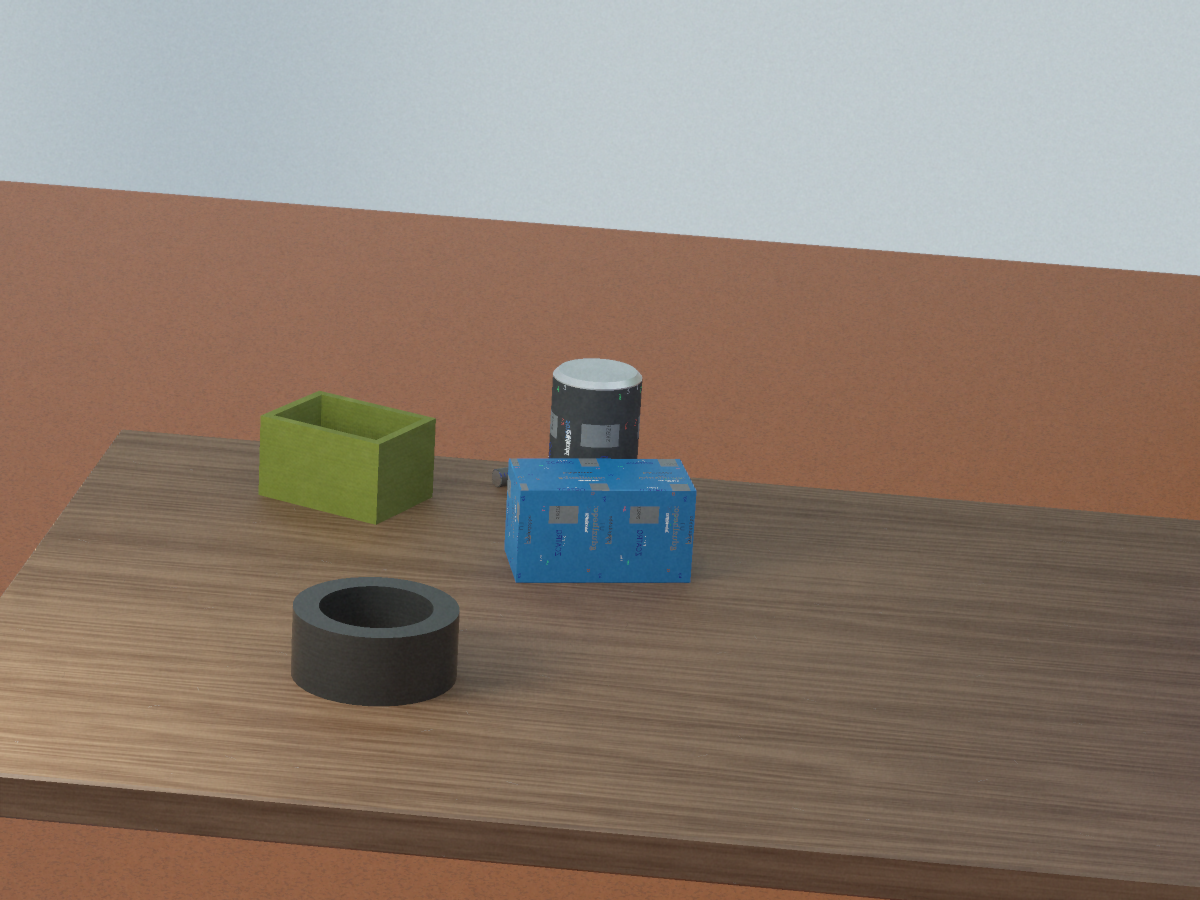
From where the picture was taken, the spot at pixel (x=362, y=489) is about 264 centimetres away.
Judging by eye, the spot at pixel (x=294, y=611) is 234 centimetres from the camera.
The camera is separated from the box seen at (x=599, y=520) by 254 centimetres.
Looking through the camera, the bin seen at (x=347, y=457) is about 264 centimetres away.
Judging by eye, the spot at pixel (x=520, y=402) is 601 centimetres from the camera.
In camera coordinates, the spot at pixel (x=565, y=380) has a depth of 261 centimetres.
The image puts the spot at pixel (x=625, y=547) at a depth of 255 centimetres.
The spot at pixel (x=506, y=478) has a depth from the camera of 273 centimetres.
